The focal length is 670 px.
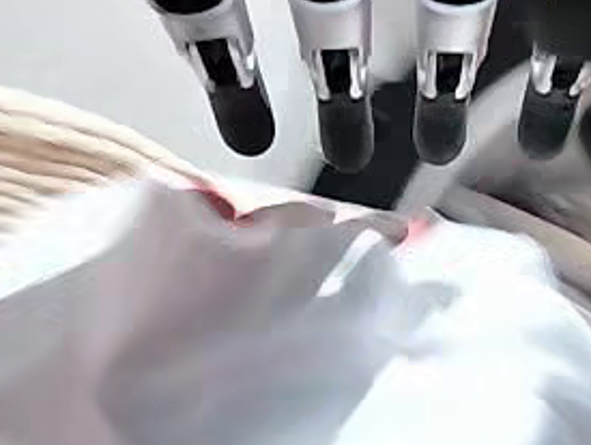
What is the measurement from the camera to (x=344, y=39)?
16.2 centimetres

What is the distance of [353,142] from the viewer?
173mm

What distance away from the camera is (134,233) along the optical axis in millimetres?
181

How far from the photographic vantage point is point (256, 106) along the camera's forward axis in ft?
0.54

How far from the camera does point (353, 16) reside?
0.16m

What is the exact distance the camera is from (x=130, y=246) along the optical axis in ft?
0.59
